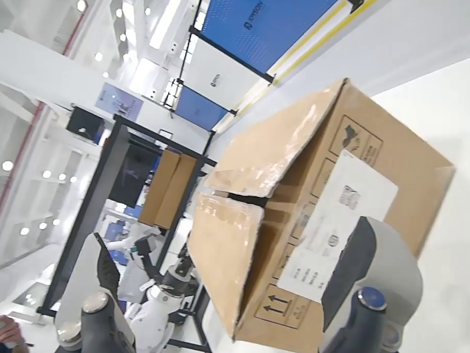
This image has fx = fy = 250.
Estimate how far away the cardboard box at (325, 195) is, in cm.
24.6
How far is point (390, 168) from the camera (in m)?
0.23
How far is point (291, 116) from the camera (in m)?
0.27
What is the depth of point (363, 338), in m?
0.07
